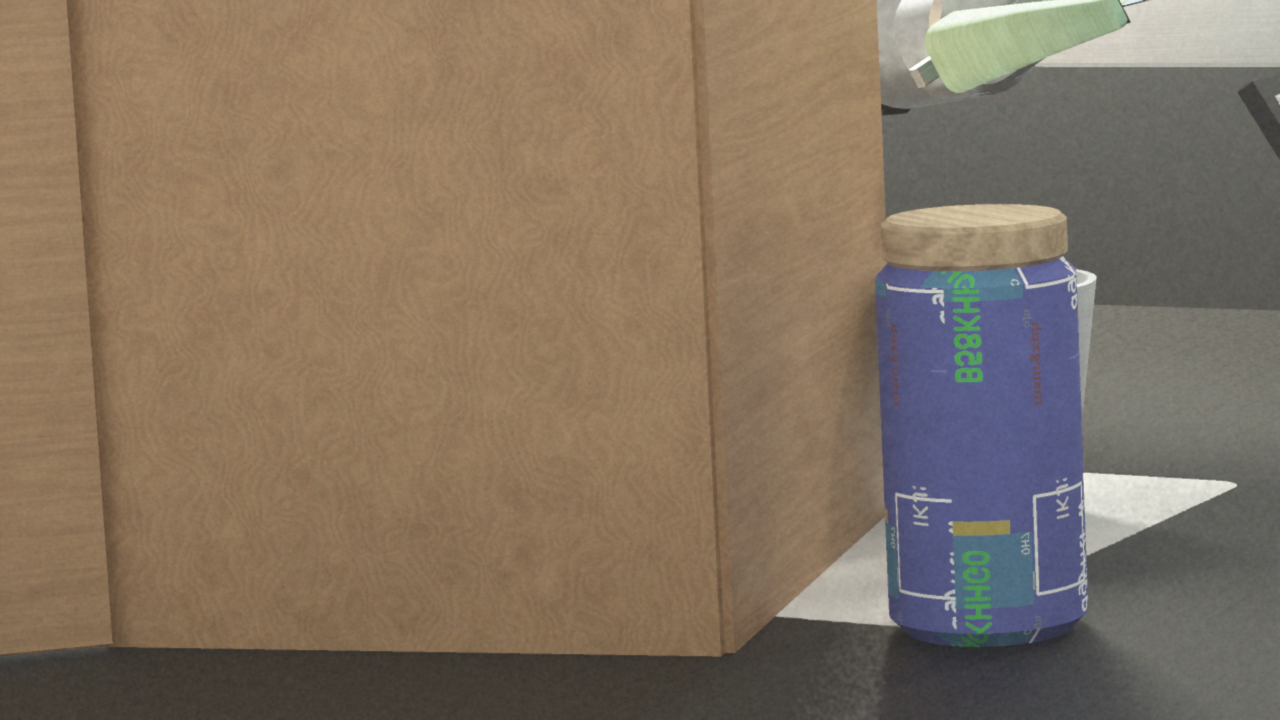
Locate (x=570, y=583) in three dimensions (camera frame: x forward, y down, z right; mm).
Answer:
(1470, 77, -24)

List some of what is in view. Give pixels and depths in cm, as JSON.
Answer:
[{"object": "jar", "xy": [981, 425], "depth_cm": 143.5}]

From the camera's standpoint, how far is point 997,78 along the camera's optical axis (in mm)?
1798

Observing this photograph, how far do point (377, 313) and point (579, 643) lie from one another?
0.440ft

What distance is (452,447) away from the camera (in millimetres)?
1473

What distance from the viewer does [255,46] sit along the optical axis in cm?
146.9

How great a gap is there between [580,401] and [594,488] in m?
0.031

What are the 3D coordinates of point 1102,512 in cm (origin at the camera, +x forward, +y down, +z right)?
(167.2, 6.0, 18.2)

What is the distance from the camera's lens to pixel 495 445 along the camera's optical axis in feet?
4.819

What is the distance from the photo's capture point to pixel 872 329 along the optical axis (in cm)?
166.6

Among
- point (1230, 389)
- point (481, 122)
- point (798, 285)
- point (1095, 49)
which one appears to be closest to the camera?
point (481, 122)

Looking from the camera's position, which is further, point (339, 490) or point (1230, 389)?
point (1230, 389)

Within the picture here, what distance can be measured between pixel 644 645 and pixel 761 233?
153 millimetres

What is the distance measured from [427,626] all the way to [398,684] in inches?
1.89

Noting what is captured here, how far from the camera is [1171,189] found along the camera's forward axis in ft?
7.283

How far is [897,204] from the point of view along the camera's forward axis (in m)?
2.302

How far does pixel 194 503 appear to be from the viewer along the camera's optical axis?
150.4 centimetres

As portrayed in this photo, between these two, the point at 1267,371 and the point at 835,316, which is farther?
the point at 1267,371
